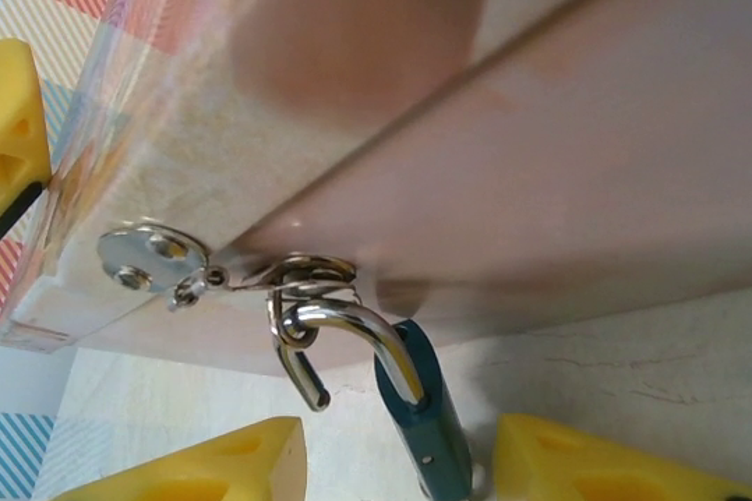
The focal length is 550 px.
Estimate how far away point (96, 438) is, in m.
0.38
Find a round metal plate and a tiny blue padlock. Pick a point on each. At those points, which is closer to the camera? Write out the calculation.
Round metal plate: at (159, 251), depth ≈ 6.9 cm
Tiny blue padlock: at (431, 433), depth ≈ 9.3 cm
Comparison: 6.9 < 9.3
Closer: round metal plate
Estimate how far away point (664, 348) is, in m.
0.09
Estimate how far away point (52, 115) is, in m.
0.59
